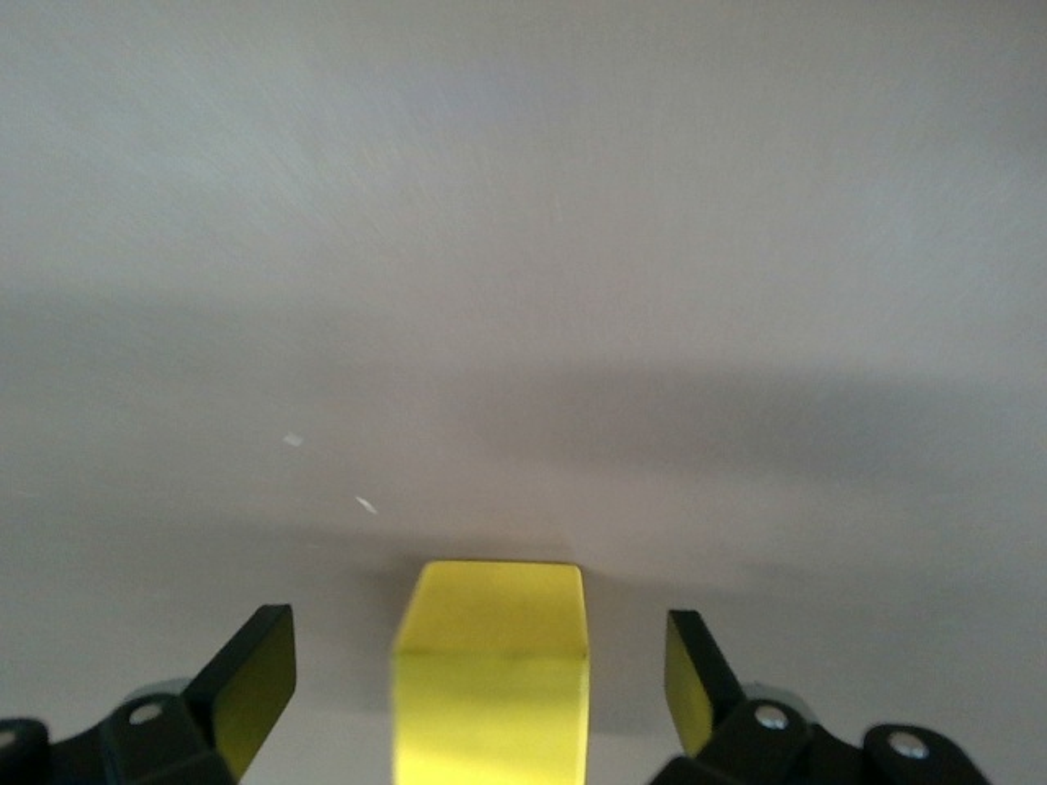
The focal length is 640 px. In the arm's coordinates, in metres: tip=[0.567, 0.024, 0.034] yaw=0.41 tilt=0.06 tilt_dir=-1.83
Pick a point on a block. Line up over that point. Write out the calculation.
Block: at (491, 671)
Going straight down, the gripper lands at: (485, 625)
Offset right in the image ~ 0.003 m
Offset up in the image ~ -0.003 m
Image right, in the arm's axes = (cos(yaw), sin(yaw)) = (cos(0.41), sin(0.41)) = (0.917, 0.399)
Image up, in the arm's axes = (-sin(yaw), cos(yaw)) = (-0.399, 0.917)
Move = offset right * image right + offset up * image up = 0.003 * (0.917, 0.399) + (-0.003) * (-0.399, 0.917) = (0.004, -0.002) m
Target = tip + move = (0.567, 0.024) + (0.004, -0.002) = (0.571, 0.022) m
Distance to move = sqrt(0.004**2 + (-0.002)**2) = 0.004 m
Lined up before the move (within 0.02 m)? 0.004 < 0.02, so yes
